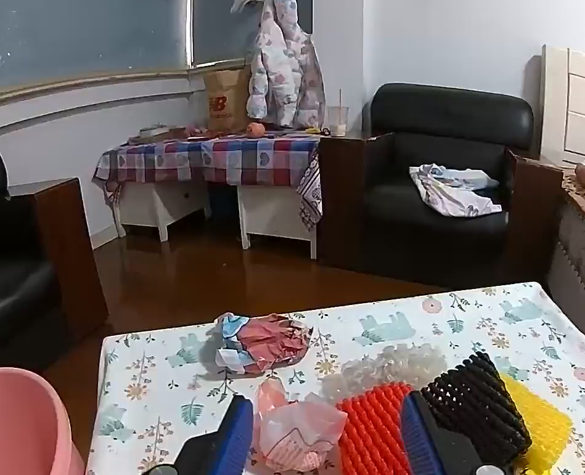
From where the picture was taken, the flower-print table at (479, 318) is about 0.376 metres away.
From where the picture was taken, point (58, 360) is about 1.054 metres away.
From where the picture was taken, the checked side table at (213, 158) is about 1.656 metres away.
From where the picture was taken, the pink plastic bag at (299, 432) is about 0.205 metres away.
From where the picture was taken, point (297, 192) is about 1.593 metres away.
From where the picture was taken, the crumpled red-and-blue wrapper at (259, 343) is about 0.308 metres away.
